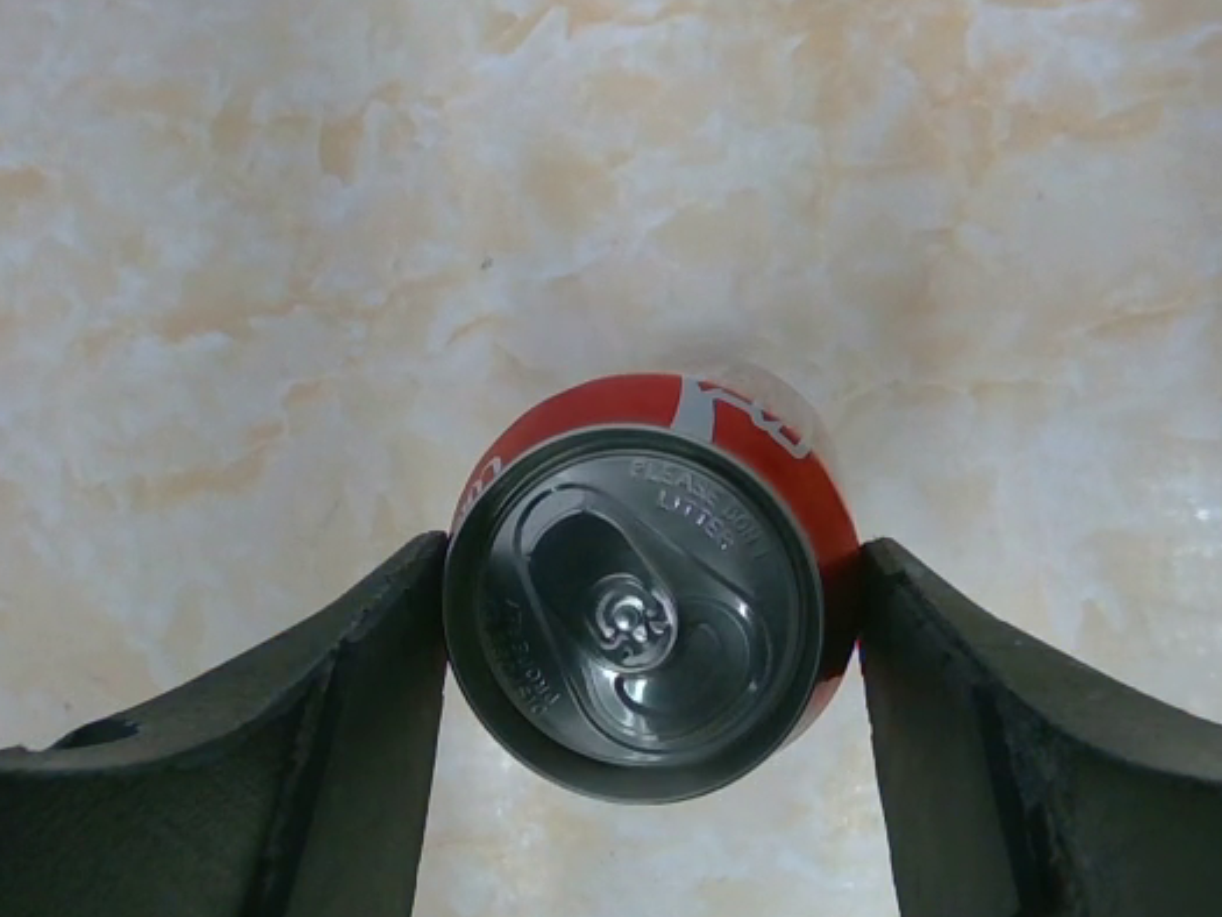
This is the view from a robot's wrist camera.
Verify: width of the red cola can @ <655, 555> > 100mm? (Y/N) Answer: N
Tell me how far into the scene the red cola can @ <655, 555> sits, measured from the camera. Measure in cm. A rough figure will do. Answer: 12
